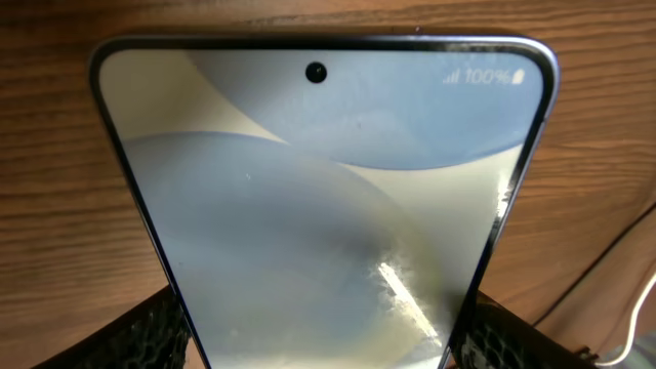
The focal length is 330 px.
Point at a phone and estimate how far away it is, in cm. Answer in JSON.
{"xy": [324, 153], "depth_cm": 5.8}
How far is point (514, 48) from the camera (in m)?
0.048
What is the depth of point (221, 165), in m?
0.062
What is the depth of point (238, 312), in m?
0.087
